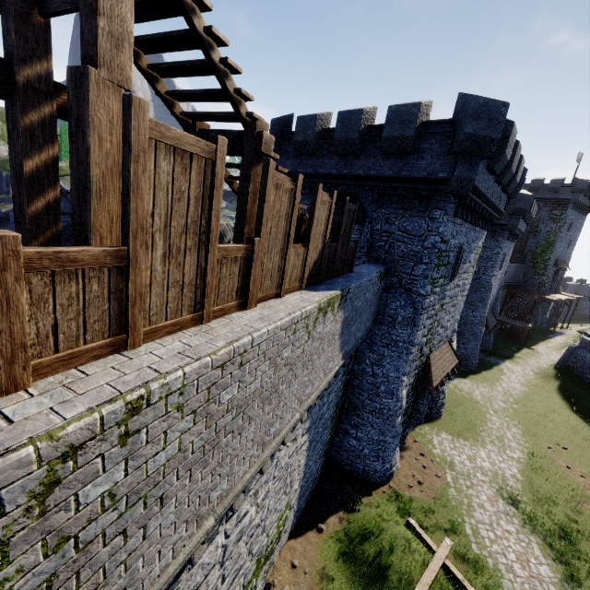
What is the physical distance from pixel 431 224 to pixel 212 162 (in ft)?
37.5

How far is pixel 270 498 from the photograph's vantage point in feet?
25.6

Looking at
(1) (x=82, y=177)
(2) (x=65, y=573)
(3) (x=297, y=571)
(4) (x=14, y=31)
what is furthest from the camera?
(3) (x=297, y=571)

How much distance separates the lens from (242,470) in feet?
14.8

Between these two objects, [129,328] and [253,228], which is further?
[253,228]

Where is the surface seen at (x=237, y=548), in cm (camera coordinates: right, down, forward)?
(-128, 563, 654)

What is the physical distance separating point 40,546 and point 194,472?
60.4 inches

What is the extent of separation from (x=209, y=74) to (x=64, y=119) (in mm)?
2095

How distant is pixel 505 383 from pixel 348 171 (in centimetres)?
2673

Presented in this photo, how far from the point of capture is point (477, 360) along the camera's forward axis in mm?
29938

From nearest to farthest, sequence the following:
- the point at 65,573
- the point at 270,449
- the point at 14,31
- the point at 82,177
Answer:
the point at 65,573
the point at 82,177
the point at 14,31
the point at 270,449

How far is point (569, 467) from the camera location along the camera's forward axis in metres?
17.9

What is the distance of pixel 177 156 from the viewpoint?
286 centimetres

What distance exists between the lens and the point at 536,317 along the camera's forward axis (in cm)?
4619

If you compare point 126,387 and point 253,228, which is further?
point 253,228

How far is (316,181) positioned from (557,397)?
29625 mm

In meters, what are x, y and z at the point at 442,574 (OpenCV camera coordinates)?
(5.51, 10.43, 10.99)

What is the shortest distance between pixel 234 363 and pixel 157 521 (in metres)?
1.68

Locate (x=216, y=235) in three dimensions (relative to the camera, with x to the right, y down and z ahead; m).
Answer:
(-0.95, -0.72, 3.56)

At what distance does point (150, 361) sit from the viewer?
2.75 metres

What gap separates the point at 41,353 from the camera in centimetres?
224

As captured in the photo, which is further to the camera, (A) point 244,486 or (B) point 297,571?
(B) point 297,571

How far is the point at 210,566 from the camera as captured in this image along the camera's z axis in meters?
5.52
